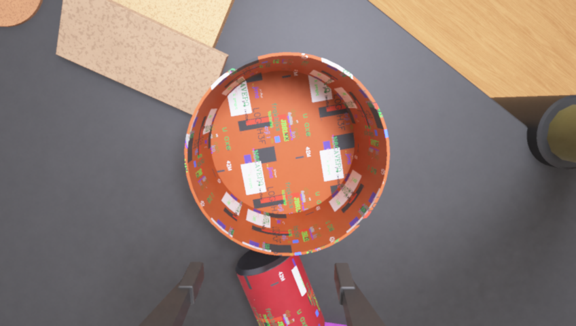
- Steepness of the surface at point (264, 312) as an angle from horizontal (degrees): 31 degrees
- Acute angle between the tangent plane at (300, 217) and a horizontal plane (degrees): 89 degrees
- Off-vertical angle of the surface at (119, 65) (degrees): 71 degrees
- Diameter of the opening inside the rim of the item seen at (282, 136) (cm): 17.8 centimeters
